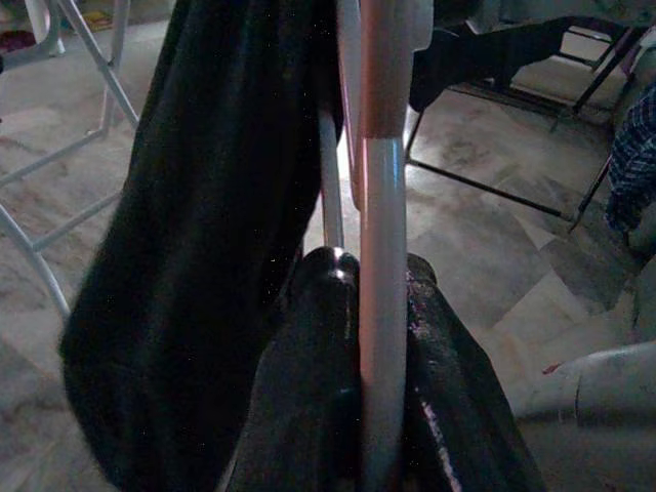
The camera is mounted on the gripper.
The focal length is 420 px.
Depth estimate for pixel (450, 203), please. ~128.3 centimetres
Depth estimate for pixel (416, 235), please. ~116.0 centimetres
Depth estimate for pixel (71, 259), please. ~93.7 centimetres
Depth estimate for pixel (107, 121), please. ~102.6 centimetres
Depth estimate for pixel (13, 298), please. ~86.9 centimetres
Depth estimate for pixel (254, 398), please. ~6.2 centimetres
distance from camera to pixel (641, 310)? ~108.5 centimetres
